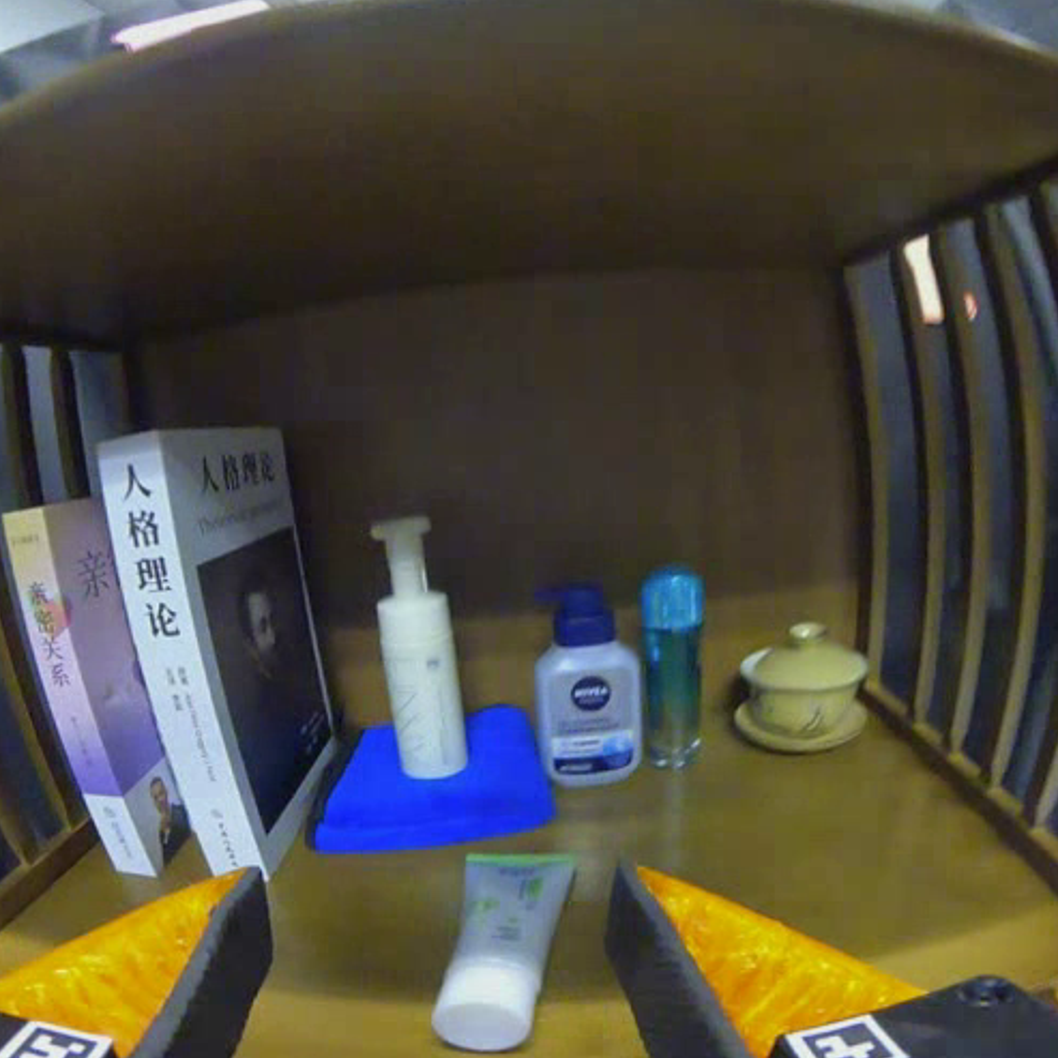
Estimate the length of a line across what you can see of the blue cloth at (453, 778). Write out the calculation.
True size ≈ 12.8 cm
Endpoints: (328, 799), (542, 764)
Size in the image = √((542 − 328)² + (799 − 764)²) = 217 px
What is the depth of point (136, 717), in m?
0.351
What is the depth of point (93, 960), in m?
0.095
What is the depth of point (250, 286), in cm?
37.3
